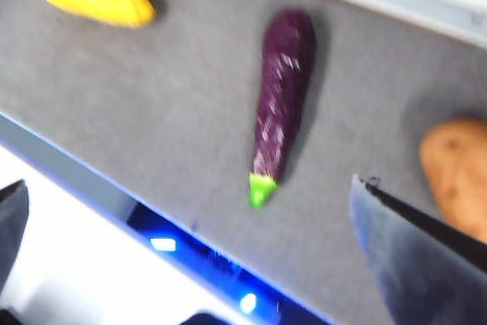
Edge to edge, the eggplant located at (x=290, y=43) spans 36 millimetres.
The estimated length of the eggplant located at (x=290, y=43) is 149 millimetres.
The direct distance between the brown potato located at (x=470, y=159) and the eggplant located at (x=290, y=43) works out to 151 millimetres.
